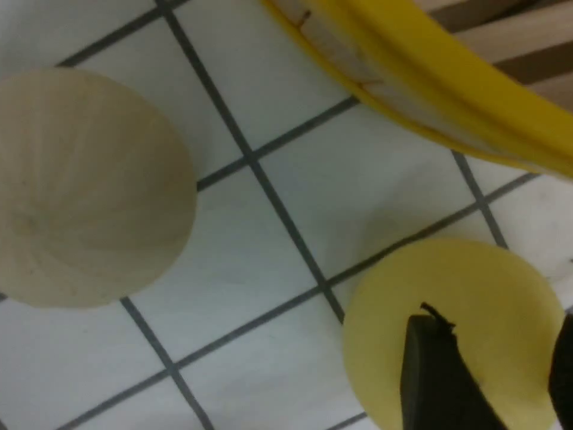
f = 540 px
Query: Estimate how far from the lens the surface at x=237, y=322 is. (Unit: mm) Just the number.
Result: 149
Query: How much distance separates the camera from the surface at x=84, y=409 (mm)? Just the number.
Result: 151
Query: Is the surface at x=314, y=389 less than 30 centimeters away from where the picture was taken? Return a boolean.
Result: True
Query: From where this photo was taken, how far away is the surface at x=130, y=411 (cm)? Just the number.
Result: 15.2
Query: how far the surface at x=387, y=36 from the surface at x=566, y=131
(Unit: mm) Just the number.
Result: 27
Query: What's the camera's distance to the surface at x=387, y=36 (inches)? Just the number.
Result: 2.7
